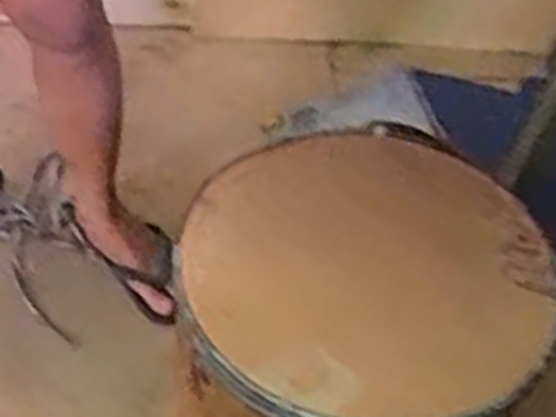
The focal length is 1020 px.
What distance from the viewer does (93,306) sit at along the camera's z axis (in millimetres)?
1493

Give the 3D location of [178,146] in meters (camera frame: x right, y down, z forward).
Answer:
(-0.178, -0.109, 1.820)

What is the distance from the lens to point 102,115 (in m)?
1.325

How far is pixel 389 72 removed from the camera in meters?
1.902

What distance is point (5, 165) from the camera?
174.0 cm

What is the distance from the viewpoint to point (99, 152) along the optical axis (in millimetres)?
1346

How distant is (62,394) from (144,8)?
77.5 cm

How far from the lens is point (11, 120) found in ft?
5.812

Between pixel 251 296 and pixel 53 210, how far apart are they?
74.7 cm

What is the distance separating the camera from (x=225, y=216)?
1.055 m

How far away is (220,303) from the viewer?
0.967 metres

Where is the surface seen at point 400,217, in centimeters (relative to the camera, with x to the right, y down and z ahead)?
(12.4, 1.1, 109.3)

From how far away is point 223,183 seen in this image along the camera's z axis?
107.9cm

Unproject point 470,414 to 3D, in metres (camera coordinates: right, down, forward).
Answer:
(0.167, 0.183, 0.922)

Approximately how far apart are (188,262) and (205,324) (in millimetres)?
72
